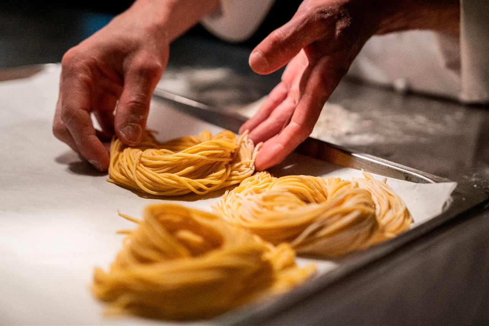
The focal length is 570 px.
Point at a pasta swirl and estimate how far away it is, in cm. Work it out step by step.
Location: (193, 266)
Edges: (96, 270), (313, 266)
Span in pixels = sqrt((313 - 96)^2 + (270 - 266)^2) = 217 px
Real span: about 13.0 cm
Depth = focal length * real span / span in pixels = 570 * 13.0 / 217 = 34.1 cm
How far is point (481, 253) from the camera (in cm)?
40.7
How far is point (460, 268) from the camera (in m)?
0.40
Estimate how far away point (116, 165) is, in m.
0.49
